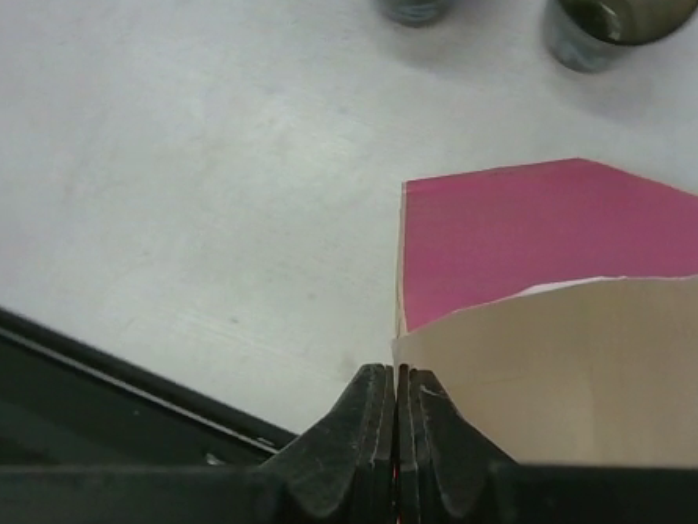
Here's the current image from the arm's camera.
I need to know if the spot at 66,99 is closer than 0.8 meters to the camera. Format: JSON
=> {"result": true}
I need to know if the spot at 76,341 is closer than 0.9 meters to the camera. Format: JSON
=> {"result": true}
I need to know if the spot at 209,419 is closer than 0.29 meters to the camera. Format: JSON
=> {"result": false}
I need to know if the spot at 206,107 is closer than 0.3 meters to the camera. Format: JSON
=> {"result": false}
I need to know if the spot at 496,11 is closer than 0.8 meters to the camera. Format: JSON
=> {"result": true}
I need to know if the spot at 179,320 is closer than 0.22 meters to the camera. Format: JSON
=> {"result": false}
